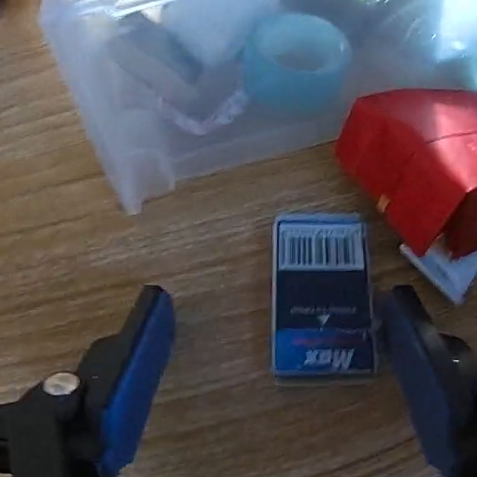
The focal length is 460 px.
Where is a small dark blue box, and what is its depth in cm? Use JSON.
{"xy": [323, 322], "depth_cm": 11.6}
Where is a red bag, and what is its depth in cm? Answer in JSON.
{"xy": [463, 165], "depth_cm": 10.9}
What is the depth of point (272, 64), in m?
0.119
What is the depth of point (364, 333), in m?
0.114
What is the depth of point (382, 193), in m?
0.128
